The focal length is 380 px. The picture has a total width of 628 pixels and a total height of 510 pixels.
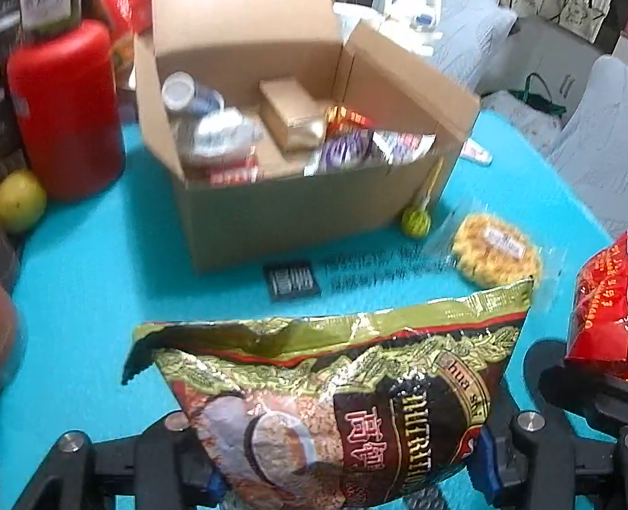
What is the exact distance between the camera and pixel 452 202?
0.380 meters

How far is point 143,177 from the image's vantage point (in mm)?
349

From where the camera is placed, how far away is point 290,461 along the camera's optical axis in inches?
2.58

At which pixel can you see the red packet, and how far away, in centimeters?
[605,318], 9.7 centimeters

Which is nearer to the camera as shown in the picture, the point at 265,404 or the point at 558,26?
the point at 265,404

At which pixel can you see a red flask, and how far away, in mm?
(63, 108), 247 mm

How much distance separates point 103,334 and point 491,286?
304mm

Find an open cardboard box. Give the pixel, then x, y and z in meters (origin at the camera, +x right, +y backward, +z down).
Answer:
[301, 201], at (-0.009, -0.261, -0.037)

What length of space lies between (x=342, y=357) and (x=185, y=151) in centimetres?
28.2

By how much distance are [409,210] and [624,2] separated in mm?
2906

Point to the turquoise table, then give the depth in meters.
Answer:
(103,299), 0.254 meters

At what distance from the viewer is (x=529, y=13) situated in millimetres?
1625

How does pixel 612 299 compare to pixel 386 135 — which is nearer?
pixel 612 299

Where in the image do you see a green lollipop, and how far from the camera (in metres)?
(416, 219), 0.321 metres

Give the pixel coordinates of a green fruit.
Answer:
(18, 201)

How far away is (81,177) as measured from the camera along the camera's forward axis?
0.301 meters

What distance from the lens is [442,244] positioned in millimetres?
334

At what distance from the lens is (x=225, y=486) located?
0.232 ft

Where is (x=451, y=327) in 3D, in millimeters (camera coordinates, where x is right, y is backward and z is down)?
(31, -82, 17)

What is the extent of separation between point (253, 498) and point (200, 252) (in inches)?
8.37

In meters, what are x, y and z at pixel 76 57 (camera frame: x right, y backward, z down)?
(-0.192, -0.228, -0.153)

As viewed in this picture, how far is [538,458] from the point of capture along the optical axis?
0.059 m

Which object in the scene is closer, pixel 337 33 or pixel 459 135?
pixel 459 135
